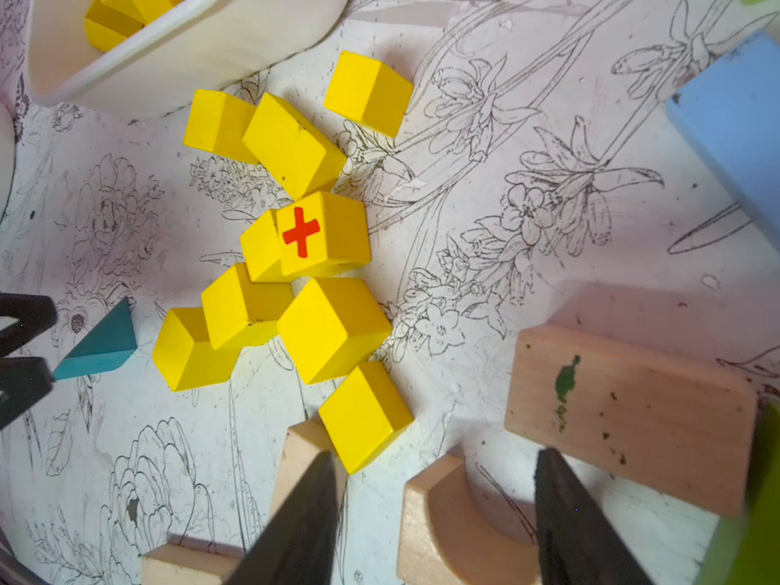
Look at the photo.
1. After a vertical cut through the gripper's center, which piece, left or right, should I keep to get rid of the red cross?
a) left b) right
b)
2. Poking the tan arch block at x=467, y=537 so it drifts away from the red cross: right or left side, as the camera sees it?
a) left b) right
a)
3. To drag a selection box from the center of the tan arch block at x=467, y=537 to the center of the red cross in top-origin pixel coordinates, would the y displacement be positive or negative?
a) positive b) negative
b)
